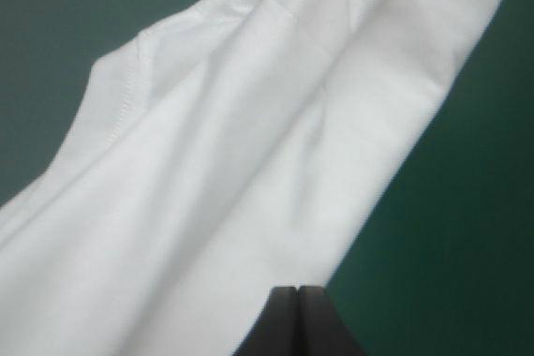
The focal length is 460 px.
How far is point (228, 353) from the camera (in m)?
0.218
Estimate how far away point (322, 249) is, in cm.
24.8
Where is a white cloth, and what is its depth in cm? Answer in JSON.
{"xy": [238, 140], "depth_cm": 24.2}
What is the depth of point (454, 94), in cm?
31.7
